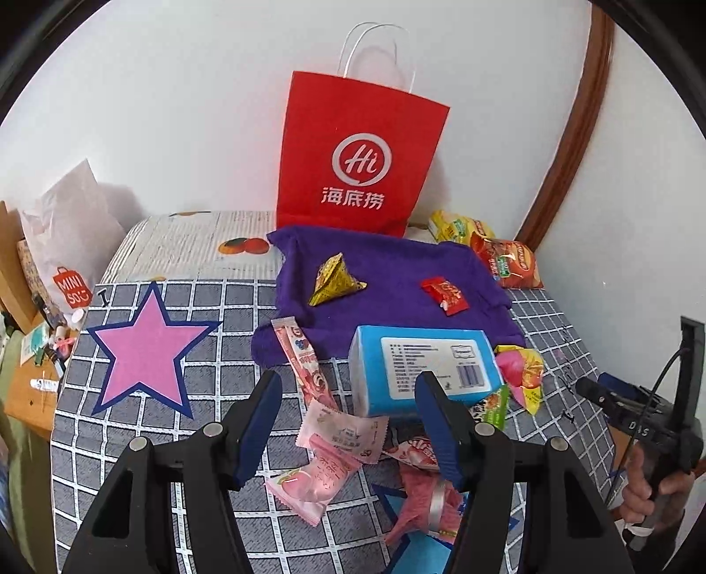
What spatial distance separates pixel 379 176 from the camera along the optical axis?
368 mm

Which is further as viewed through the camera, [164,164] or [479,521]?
[164,164]

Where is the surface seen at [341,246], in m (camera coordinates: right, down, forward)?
(-0.010, -0.096, 0.422)

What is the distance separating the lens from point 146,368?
0.232m

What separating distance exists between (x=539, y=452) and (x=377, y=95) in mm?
384

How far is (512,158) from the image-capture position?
50.1 centimetres

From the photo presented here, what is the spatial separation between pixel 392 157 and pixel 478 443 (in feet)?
1.248

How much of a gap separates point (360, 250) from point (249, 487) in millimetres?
363

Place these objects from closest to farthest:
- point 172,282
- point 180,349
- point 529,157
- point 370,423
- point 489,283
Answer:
point 370,423 < point 180,349 < point 172,282 < point 489,283 < point 529,157

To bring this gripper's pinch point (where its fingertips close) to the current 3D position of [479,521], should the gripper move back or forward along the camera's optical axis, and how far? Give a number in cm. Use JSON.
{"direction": "back", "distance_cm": 9.0}

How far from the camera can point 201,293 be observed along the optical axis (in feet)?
1.032

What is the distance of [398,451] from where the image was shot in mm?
218

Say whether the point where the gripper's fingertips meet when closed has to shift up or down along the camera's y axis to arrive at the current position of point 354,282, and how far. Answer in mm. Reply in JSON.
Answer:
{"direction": "up", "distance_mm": 66}

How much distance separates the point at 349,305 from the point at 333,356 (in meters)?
0.083

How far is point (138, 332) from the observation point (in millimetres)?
255

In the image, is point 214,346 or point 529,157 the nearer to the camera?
point 214,346

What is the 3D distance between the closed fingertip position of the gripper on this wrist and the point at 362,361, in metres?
0.111

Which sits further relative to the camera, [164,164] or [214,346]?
[164,164]

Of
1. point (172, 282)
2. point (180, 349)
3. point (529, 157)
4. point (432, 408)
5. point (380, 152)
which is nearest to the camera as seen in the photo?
point (432, 408)

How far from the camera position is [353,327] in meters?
0.331

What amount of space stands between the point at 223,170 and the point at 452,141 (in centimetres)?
45.5

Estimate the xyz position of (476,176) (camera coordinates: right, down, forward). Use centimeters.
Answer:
(30.1, -30.4, 53.1)

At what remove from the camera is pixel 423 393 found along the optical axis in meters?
0.101

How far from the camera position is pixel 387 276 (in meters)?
0.416

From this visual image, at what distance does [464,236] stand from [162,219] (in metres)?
0.600

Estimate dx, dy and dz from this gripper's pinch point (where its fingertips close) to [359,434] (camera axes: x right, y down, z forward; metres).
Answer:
(0.010, 0.073, 0.081)

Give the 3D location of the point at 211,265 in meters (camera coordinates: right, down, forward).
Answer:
(-0.199, -0.060, 0.359)
